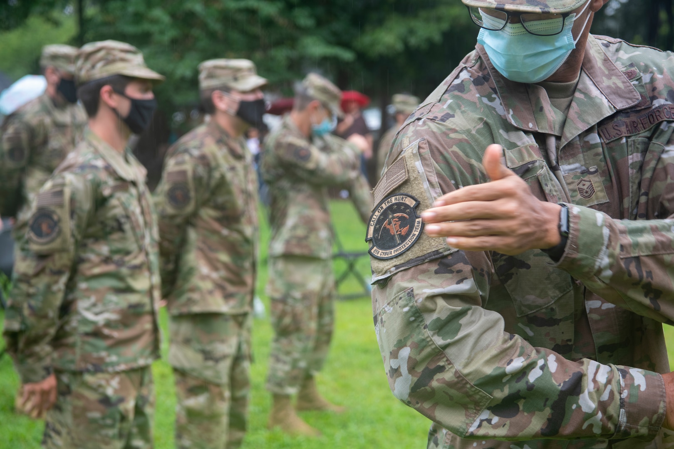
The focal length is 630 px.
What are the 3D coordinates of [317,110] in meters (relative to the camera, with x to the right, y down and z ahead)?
(-0.17, -0.99, 5.45)

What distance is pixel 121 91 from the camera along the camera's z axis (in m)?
3.48

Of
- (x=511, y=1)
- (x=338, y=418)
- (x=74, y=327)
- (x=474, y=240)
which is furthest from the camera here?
(x=338, y=418)

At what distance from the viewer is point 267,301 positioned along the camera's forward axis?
9.16 metres

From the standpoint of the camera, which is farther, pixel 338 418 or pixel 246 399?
pixel 338 418

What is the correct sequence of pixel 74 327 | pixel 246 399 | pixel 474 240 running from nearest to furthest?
pixel 474 240, pixel 74 327, pixel 246 399

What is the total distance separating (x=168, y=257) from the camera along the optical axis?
13.7 feet

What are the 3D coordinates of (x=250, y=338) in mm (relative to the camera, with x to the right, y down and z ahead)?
(-607, 797, 4391)

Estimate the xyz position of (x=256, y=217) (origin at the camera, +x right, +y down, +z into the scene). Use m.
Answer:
(-0.58, -0.05, 4.51)

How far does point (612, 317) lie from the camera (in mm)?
1601

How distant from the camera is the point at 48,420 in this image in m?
3.19

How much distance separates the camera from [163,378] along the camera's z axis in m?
6.06

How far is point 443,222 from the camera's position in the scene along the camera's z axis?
1.29 m

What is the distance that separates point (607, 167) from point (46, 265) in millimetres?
2502

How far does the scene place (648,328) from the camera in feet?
5.36

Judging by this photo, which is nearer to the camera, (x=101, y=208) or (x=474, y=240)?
(x=474, y=240)

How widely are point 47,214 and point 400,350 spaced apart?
2179 millimetres

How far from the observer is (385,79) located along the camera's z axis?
69.3 ft

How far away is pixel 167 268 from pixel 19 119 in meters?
2.67

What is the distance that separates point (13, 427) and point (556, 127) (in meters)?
4.69

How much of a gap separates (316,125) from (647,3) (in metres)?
2.87

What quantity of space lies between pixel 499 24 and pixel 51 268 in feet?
7.77

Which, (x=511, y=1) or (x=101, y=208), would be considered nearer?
(x=511, y=1)
